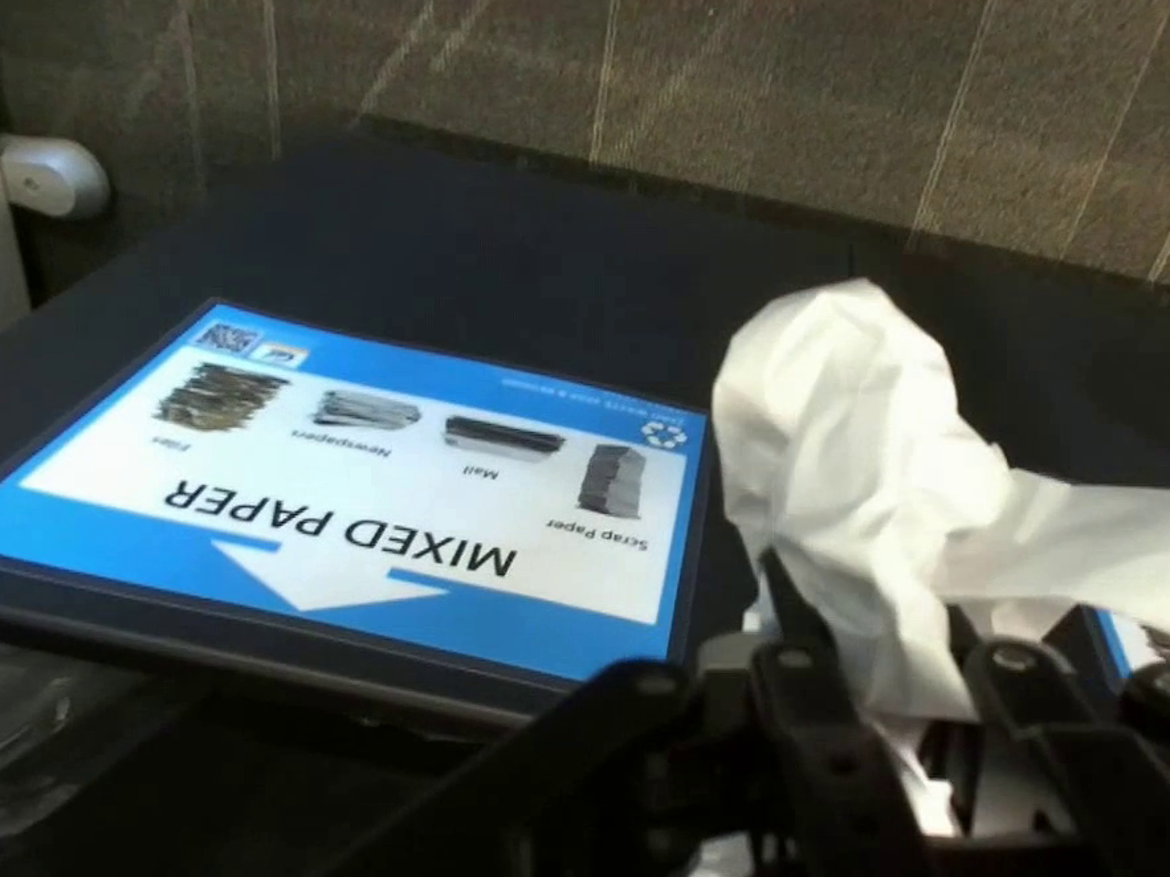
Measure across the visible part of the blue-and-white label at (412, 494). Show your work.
Actual size ≈ 27.8 cm
Edge pixels: (70, 425), (684, 550)
Size in pixels = √((684 − 70)² + (550 − 425)²) = 627 px
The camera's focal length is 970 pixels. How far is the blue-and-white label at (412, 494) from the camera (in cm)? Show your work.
Depth = focal length × actual size / size in pixels = 970 × 27.8 / 627 = 43.0 cm
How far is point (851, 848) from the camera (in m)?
0.082
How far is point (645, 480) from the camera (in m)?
0.476
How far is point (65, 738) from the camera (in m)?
0.467
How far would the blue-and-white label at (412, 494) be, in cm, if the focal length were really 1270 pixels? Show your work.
Depth = focal length × actual size / size in pixels = 1270 × 27.8 / 627 = 56.3 cm
